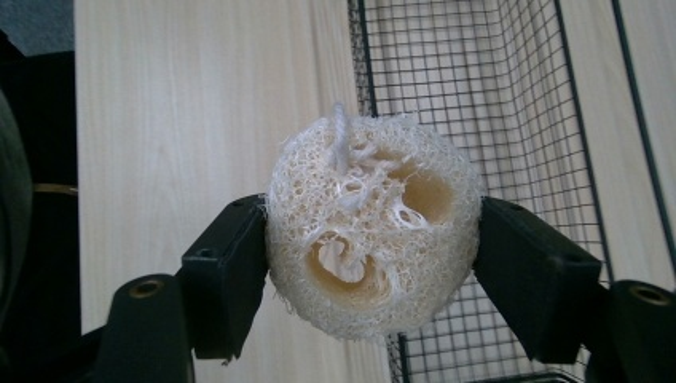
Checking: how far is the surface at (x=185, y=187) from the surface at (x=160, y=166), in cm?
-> 2.9 centimetres
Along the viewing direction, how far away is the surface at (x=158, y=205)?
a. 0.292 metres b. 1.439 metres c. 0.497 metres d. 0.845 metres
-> a
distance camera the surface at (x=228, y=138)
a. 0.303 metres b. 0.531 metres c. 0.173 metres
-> a
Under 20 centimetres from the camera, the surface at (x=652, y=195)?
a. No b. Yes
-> a
